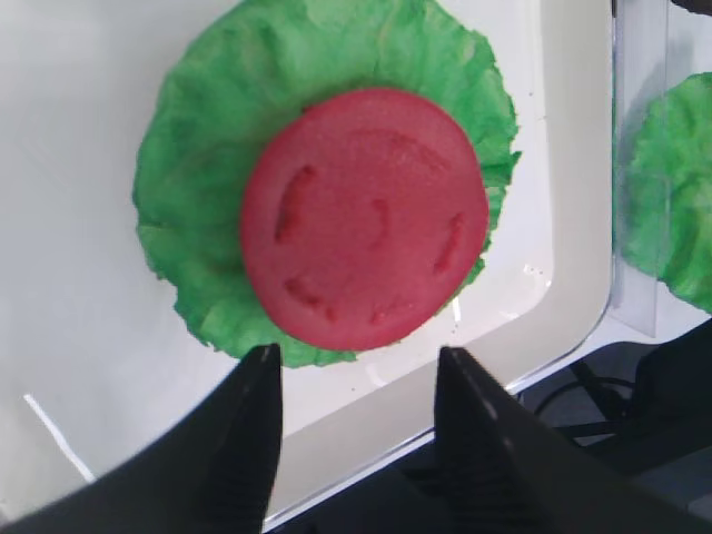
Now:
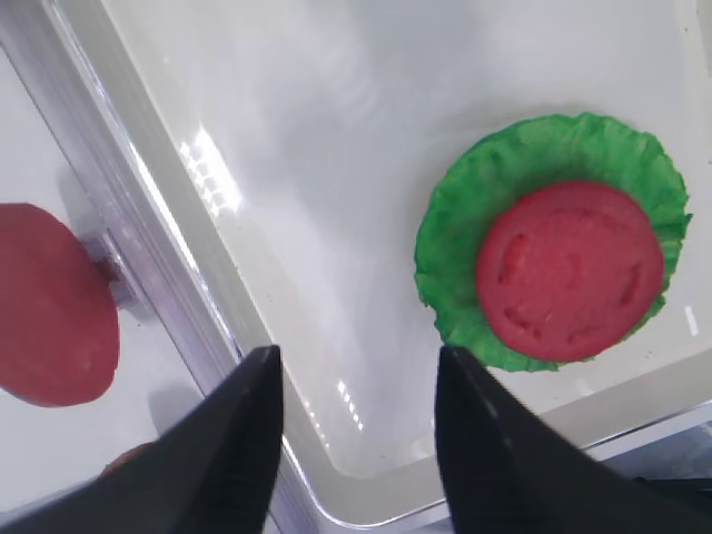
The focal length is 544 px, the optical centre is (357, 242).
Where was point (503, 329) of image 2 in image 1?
[280, 311]
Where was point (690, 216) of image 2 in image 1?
[518, 155]
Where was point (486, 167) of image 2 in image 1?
[253, 51]
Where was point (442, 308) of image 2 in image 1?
[186, 282]
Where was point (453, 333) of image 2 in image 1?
[207, 319]
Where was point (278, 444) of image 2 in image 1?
on the gripper
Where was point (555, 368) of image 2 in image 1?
[353, 358]
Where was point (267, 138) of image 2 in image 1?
out of view
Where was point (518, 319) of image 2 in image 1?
[303, 295]
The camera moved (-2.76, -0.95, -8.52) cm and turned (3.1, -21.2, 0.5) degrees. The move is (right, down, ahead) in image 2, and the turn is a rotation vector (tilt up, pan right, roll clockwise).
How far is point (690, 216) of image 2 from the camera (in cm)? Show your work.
In image 1: (518, 155)
Lens distortion: small
Without the rotation = (518, 155) rotated by (-3.1, 21.2, -0.5) degrees = (774, 168)
Disparity in x = 774 - 690 = 84 px
Pixels from centre = 774 - 357 = 417 px
Depth = (focal length * move right - pixels from centre * move ahead) / disparity = (544 * (-2.76) - 417 * (-8.52)) / 84 = (-1501.44 - (-3552.84)) / 84 = 2051.4 / 84 = 24.4 cm
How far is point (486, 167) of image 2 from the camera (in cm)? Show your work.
In image 1: (253, 51)
Lens distortion: small
Without the rotation = (253, 51) rotated by (-3.1, 21.2, -0.5) degrees = (455, 84)
Disparity in y = 84 - 167 = -83 px
Pixels from centre = 84 - 242 = -158 px
Depth = (focal length * move down - pixels from centre * move ahead) / disparity = (544 * (-0.95) - (-158) * (-8.52)) / (-83) = (-516.8 - 1346.16) / (-83) = -1862.96 / (-83) = 22.4 cm
